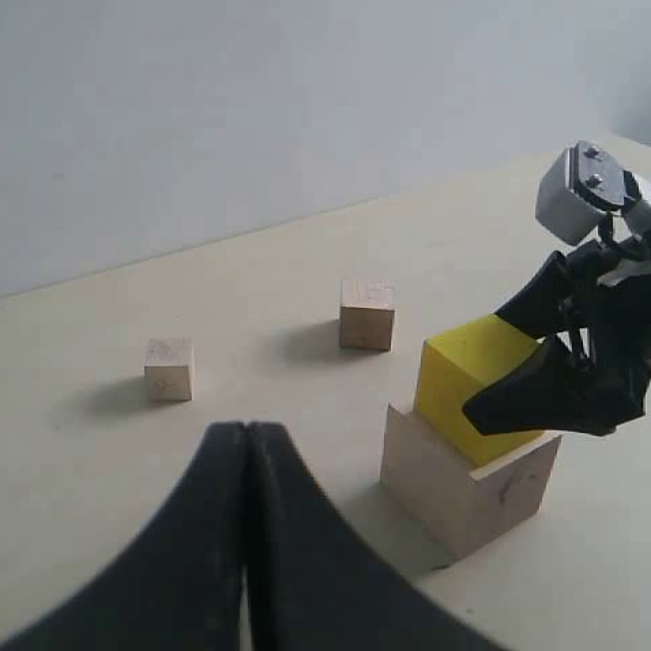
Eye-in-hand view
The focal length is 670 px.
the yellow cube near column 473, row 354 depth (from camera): 41.2cm
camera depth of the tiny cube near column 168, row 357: 57.8cm
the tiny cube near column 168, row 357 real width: 4.2cm
